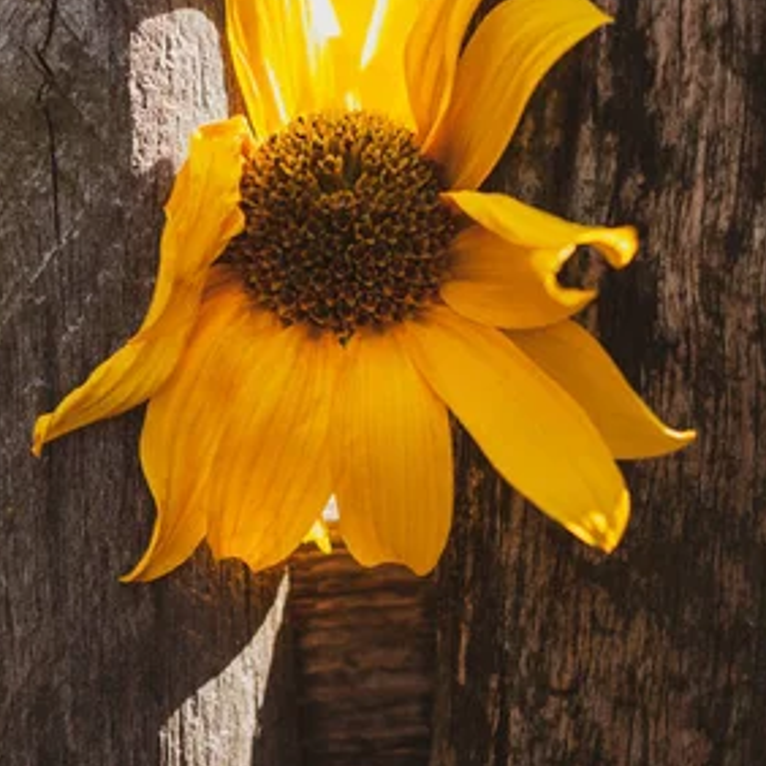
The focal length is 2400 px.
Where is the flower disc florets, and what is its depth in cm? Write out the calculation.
Position in the image: (343, 224)
Edge pixels: (316, 115), (370, 327)
Apparent span = sqrt((370 - 316)**2 + (327 - 115)**2) = 219 px
Actual span ~ 3.3 cm
Distance from the camera = focal length * actual span / apparent span = 2400 * 3.3 / 219 = 36.2 cm
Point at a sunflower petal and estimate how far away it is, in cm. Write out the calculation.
Position in the image: (172, 289)
Edge pixels: (39, 452), (245, 123)
Apparent span = sqrt((245 - 39)**2 + (452 - 123)**2) = 388 px
Actual span ~ 5.5 cm
Distance from the camera = focal length * actual span / apparent span = 2400 * 5.5 / 388 = 34.0 cm
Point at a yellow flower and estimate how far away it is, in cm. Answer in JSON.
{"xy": [365, 264], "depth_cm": 35.6}
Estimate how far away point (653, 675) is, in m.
0.377
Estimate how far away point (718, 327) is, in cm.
36.3
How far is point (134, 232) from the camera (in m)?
0.360
